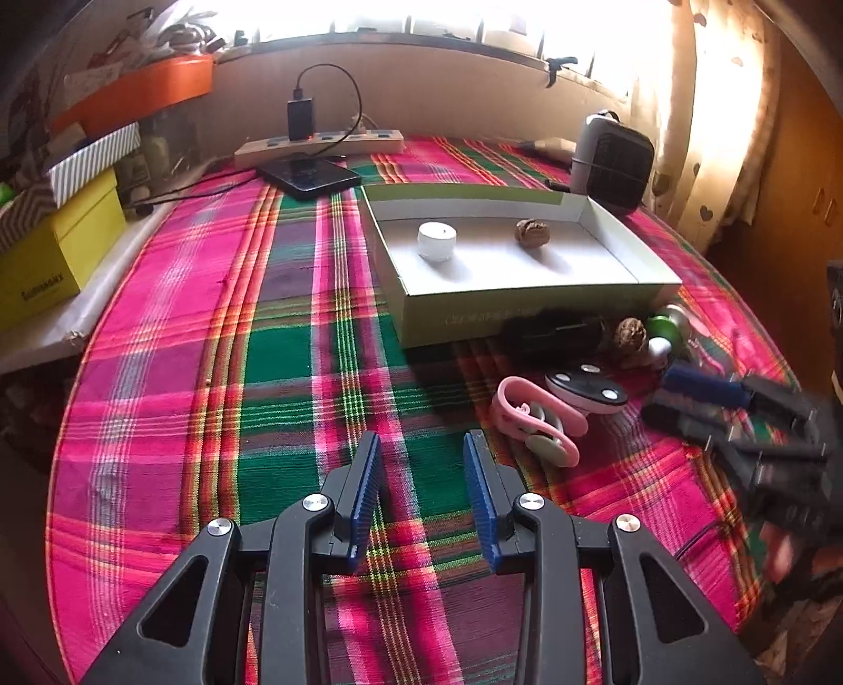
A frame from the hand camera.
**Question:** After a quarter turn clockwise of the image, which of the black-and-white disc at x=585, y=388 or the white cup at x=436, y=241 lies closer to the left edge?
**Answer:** the black-and-white disc

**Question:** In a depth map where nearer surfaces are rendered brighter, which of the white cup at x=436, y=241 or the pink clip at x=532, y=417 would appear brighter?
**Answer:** the pink clip

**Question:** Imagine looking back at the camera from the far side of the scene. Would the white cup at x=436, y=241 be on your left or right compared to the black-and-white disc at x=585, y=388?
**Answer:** right

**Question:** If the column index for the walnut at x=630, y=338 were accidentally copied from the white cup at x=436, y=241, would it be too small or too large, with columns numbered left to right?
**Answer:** too small

